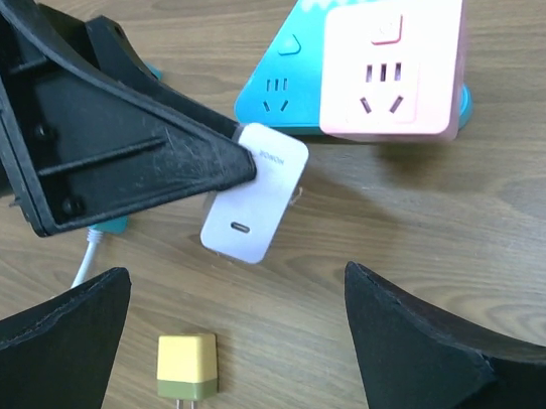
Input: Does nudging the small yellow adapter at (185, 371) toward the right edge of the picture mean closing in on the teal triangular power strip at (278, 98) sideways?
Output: yes
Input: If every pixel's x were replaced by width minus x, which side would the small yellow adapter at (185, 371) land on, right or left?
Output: right
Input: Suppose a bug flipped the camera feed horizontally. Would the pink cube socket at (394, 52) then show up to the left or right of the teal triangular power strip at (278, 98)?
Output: left
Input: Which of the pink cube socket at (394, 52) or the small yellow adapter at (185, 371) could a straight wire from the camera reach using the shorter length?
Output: the pink cube socket
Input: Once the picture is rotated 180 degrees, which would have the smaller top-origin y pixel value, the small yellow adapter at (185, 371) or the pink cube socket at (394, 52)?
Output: the small yellow adapter
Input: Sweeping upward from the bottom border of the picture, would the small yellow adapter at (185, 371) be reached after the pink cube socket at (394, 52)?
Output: no
